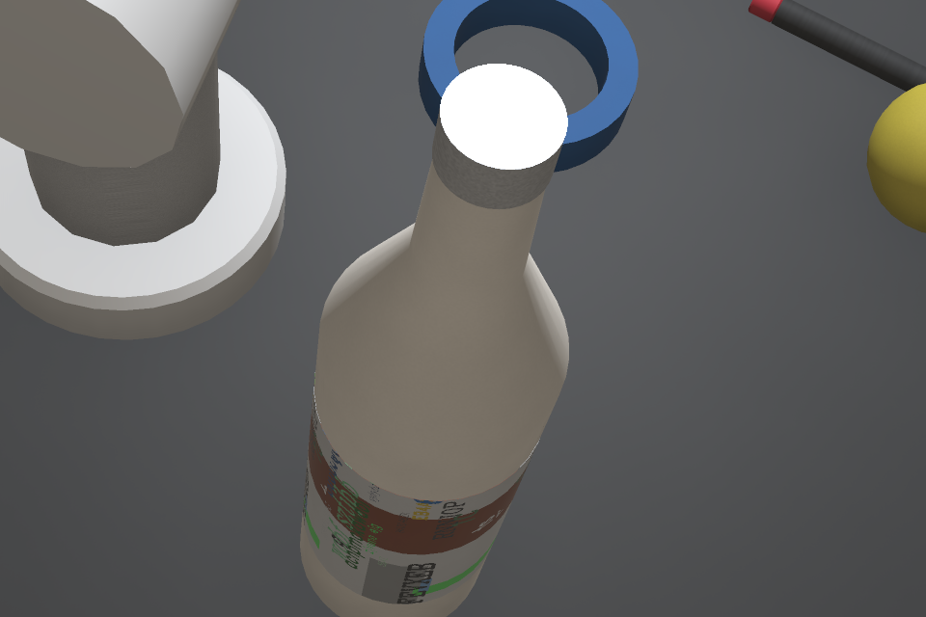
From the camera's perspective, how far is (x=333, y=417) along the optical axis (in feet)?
1.43

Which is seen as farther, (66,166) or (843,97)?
(843,97)

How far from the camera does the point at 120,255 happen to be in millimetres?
605

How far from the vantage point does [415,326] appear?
0.39m

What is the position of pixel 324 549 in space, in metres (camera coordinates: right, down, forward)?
(-0.051, 0.089, 0.532)

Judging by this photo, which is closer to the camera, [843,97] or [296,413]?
[296,413]

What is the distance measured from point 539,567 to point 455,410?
213 mm

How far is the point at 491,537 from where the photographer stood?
52.1cm

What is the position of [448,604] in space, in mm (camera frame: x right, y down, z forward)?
(-6, 116, 567)

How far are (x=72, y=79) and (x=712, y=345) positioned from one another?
1.047ft

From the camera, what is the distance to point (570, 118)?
683 millimetres

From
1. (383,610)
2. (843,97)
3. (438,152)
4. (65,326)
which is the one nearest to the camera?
(438,152)

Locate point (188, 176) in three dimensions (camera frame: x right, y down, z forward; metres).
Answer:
(-0.111, -0.053, 0.585)

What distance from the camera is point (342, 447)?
0.44 meters

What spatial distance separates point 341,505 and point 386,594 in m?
0.07

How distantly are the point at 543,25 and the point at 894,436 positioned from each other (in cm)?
26.7

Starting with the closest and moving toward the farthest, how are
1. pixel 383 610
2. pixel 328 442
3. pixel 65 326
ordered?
pixel 328 442, pixel 383 610, pixel 65 326

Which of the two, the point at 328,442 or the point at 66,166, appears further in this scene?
the point at 66,166

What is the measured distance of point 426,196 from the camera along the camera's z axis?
36.1cm

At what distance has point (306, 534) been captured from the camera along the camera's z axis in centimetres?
55.5

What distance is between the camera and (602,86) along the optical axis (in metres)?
0.71

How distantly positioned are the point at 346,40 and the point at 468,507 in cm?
32.9

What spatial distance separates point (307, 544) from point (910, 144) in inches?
12.97
